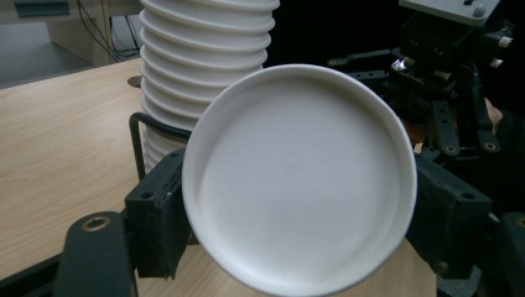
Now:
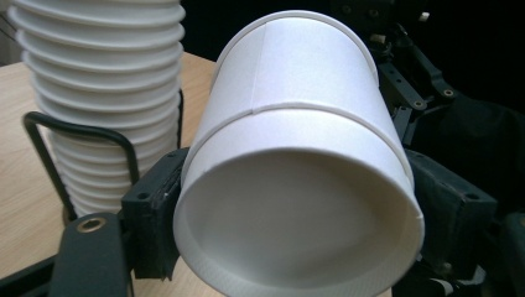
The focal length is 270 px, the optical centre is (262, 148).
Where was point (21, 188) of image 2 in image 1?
[107, 172]
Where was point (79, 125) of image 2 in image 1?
[172, 127]
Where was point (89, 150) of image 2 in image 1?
[174, 148]
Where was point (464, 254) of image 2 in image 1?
on the gripper
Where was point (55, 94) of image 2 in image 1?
[157, 100]
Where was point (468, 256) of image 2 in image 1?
on the gripper
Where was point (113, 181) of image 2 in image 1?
hidden
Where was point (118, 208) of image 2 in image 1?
hidden
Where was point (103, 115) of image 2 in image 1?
[191, 120]
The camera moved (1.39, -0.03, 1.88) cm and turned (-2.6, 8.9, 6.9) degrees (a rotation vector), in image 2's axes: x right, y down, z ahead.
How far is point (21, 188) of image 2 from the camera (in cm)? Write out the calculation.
In image 1: (107, 172)
Lens distortion: small
Corrected for the turn = (107, 172) rotated by (2.6, -8.9, -6.9) degrees = (50, 185)
Shift in x = 50 − 21 = 29 px
Pixels from centre = 50 − 262 = -212 px
Depth = (focal length × move right − pixels from centre × move ahead) ÷ shift = (270 × 1.39 − (-212) × 1.88) ÷ 29 = (375.3 − (-398.56)) ÷ 29 = 773.86 ÷ 29 = 26.7 cm
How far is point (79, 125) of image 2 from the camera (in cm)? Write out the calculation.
In image 1: (172, 127)
Lens distortion: small
Corrected for the turn = (172, 127) rotated by (2.6, -8.9, -6.9) degrees = (119, 127)
Shift in x = 119 − 79 = 40 px
Pixels from centre = 119 − 262 = -143 px
Depth = (focal length × move right − pixels from centre × move ahead) ÷ shift = (270 × 1.39 − (-143) × 1.88) ÷ 40 = (375.3 − (-268.84)) ÷ 40 = 644.14 ÷ 40 = 16.1 cm
